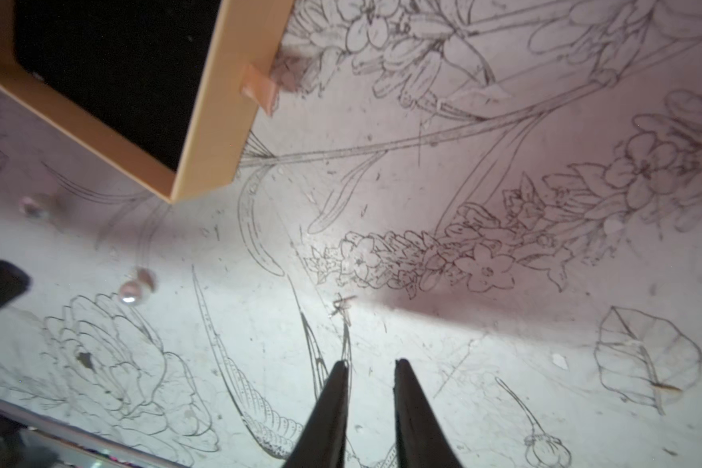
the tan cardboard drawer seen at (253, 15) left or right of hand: left
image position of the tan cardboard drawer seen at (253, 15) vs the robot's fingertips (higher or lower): higher
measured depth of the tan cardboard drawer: 0.08 m
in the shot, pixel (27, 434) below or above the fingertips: below
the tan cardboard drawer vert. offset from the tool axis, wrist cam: up: 0.10 m
